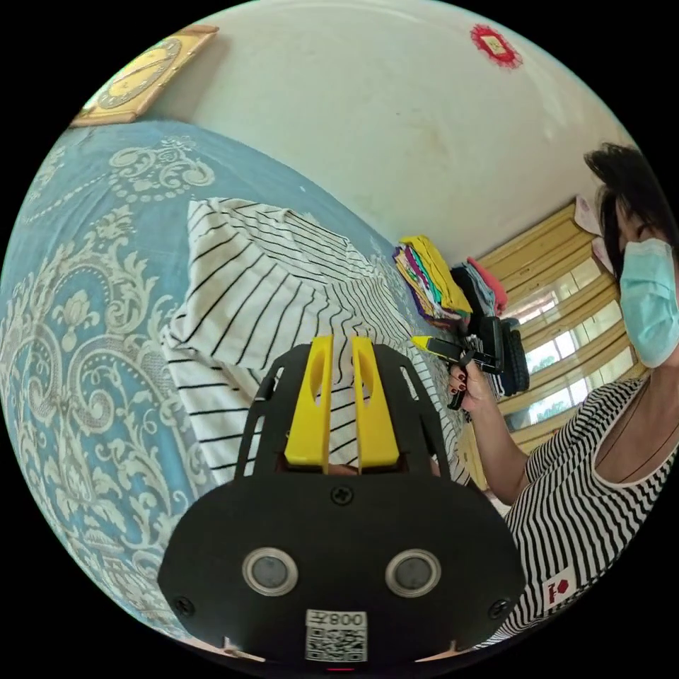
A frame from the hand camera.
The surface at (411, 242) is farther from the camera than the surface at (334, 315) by 604 mm.
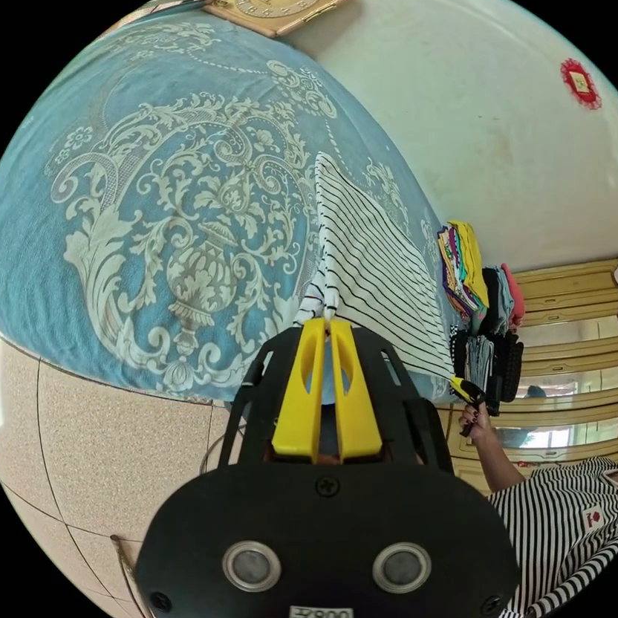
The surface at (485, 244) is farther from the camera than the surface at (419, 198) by 383 mm.
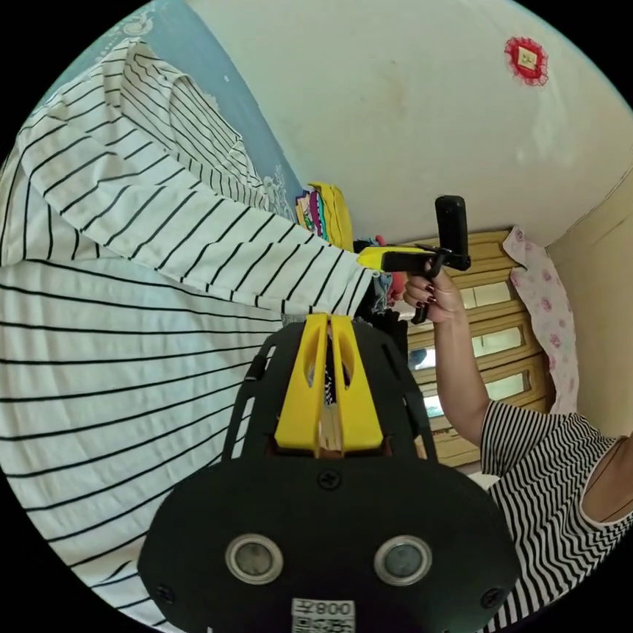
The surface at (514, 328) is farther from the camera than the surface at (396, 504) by 1521 mm.
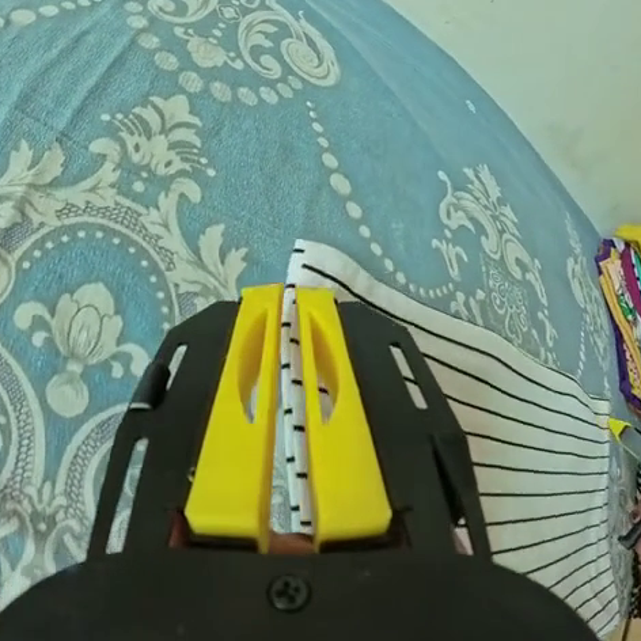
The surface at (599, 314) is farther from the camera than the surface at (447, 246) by 438 mm.
